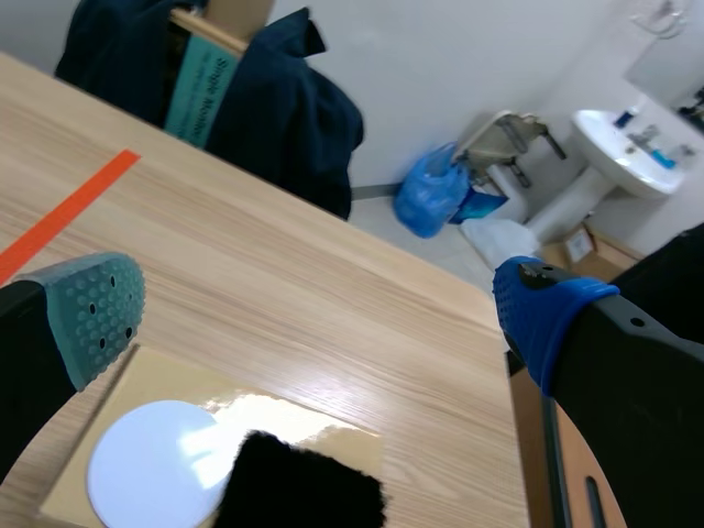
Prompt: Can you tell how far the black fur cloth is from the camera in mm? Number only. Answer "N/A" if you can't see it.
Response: 250

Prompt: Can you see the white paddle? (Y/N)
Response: Y.

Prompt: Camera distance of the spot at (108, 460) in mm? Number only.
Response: 216

